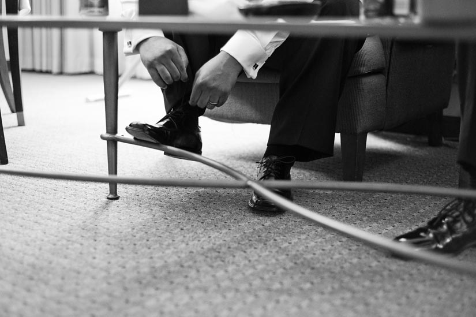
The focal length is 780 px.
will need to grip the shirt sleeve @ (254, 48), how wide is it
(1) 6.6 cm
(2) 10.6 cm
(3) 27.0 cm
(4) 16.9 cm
(2) 10.6 cm
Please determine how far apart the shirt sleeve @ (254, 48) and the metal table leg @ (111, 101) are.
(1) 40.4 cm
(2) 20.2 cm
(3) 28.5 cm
(1) 40.4 cm
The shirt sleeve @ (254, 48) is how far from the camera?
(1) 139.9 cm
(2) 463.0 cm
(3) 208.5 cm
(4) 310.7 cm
(3) 208.5 cm
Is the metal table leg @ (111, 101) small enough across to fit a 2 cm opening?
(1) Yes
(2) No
(2) No
